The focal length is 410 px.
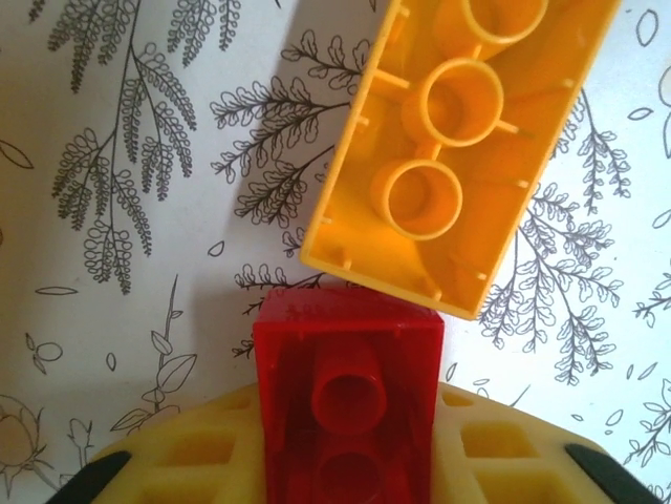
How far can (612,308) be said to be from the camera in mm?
94

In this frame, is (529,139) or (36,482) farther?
(36,482)

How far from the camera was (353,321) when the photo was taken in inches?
2.67

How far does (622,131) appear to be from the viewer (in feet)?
0.28

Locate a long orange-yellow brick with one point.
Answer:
(461, 147)

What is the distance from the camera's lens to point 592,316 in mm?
95

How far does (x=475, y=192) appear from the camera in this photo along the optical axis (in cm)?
7.4

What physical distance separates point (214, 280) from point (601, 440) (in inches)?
4.07

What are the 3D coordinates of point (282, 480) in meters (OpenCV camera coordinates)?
(-0.011, 0.043, 0.076)

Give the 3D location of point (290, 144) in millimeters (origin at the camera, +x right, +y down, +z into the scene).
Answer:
(-10, -22, 83)

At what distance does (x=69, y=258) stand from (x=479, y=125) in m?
0.09

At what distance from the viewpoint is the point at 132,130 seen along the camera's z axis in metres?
0.08

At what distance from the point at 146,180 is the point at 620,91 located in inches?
3.91

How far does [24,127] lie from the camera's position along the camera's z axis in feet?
0.26

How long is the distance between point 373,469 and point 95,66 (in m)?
0.09

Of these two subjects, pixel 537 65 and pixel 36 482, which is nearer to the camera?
pixel 537 65

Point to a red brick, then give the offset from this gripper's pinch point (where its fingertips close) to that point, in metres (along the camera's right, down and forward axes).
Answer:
(351, 368), offset (0.000, -0.015, -0.026)

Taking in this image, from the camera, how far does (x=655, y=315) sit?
0.313 ft
